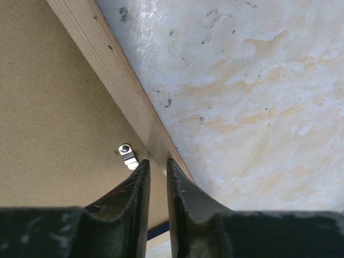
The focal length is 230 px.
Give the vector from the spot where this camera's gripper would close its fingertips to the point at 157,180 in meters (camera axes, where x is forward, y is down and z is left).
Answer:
(0.024, 0.017, 0.002)

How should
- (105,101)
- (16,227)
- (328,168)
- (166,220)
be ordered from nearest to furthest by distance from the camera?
(16,227) < (105,101) < (166,220) < (328,168)

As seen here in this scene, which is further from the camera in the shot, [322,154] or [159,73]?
[322,154]

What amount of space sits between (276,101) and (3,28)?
6.60 inches

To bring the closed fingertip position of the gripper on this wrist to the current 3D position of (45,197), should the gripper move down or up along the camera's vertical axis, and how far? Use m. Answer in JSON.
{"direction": "down", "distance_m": 0.022}

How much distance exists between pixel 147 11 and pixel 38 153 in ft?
0.31

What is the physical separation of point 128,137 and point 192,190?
0.207ft

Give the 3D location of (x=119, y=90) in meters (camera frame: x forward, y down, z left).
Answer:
(0.110, -0.018, 0.025)

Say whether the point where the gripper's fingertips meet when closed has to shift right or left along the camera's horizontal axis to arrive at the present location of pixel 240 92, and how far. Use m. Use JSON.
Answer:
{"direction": "right", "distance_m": 0.054}

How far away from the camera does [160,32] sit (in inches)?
4.61

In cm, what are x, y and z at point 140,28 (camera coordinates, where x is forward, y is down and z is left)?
(11.3, -4.9, 1.5)

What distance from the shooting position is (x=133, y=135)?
0.465 feet

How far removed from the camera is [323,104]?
7.58 inches

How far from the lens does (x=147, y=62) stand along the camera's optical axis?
0.12 meters

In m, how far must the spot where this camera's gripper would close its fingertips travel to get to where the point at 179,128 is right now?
0.03

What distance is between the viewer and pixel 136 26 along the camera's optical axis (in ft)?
0.37

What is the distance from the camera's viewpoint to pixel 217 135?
0.18 m

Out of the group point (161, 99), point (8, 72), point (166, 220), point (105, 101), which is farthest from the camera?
point (166, 220)

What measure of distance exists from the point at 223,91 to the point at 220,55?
2.5cm

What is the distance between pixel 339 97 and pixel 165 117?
0.485ft

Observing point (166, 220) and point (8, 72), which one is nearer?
point (8, 72)

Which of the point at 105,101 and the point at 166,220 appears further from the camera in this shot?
the point at 166,220

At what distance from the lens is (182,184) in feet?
0.32

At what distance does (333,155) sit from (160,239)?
0.655ft

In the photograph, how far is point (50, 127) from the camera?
119mm

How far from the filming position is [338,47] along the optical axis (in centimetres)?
15.9

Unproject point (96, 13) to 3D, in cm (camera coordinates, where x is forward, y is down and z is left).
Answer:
(8.8, -4.4, 2.9)
